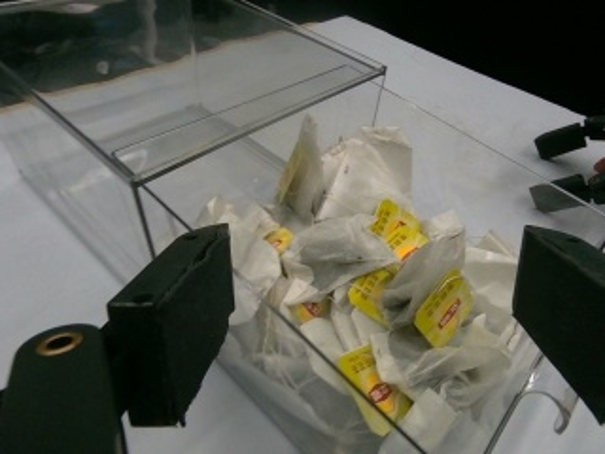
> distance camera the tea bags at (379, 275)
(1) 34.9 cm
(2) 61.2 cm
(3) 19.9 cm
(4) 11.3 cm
3
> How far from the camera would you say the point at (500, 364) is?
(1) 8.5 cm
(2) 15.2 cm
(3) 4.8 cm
2
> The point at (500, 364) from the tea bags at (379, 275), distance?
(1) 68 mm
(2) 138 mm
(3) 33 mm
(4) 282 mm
1
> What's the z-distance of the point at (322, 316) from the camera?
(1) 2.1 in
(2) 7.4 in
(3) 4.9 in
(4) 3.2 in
2
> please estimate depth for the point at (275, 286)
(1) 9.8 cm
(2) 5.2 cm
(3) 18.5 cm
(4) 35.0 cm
3
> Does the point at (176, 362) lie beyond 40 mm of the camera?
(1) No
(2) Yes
2
